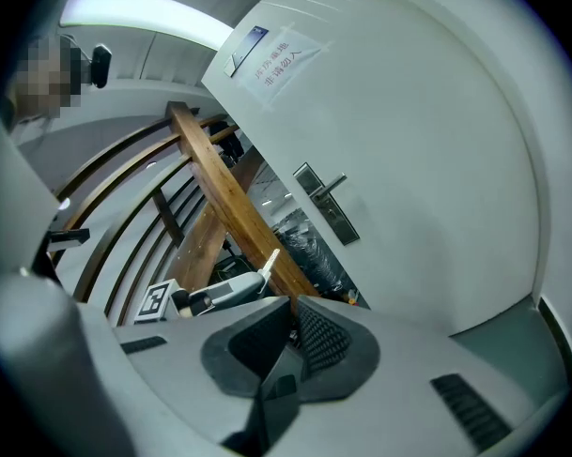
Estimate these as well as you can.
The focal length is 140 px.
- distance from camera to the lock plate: 0.489 metres
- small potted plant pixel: can't see any small potted plant
